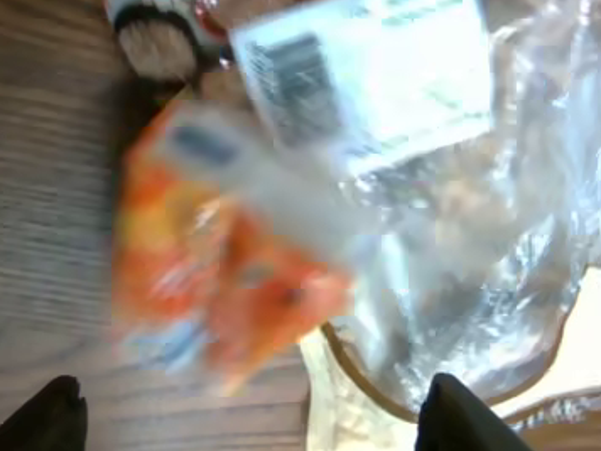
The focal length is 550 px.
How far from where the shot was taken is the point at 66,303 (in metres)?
0.168

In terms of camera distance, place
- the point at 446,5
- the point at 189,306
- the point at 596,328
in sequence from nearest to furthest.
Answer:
the point at 446,5
the point at 189,306
the point at 596,328

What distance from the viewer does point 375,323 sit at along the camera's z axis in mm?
160

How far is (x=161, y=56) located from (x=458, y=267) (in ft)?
0.314

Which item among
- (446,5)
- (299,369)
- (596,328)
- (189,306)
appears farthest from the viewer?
(299,369)

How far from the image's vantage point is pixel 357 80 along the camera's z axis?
118 mm

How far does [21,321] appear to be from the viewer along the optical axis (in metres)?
0.168

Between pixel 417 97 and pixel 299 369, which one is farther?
pixel 299 369

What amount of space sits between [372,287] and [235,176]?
0.169 feet

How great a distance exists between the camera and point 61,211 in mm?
151

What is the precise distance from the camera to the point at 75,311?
0.170m

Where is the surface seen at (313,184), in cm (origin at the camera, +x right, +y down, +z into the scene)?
(0.3, -1.0, 13.3)

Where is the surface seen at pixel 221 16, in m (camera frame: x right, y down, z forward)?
(-0.018, -0.047, 0.122)

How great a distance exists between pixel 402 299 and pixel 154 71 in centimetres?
9.0

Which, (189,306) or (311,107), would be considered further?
(189,306)

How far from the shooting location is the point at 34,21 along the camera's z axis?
124 millimetres

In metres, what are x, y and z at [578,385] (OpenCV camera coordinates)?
(0.084, 0.049, 0.181)

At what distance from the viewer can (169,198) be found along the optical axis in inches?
5.06

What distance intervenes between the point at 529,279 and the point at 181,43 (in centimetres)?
11.2

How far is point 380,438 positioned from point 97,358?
0.107 metres

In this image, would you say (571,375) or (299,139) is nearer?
(299,139)

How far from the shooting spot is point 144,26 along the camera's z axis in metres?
0.128

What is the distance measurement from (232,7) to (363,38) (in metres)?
0.031
